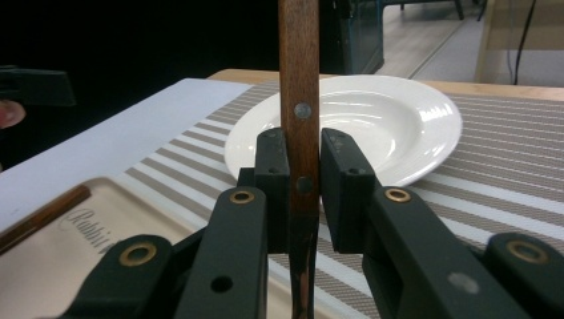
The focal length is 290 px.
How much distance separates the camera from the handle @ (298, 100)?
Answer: ~9.6 centimeters
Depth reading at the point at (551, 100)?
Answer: ~28.8 centimeters
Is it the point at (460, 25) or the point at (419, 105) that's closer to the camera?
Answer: the point at (419, 105)
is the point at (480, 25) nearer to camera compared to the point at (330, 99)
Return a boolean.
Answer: false
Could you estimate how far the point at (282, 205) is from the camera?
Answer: ~7.6 centimeters
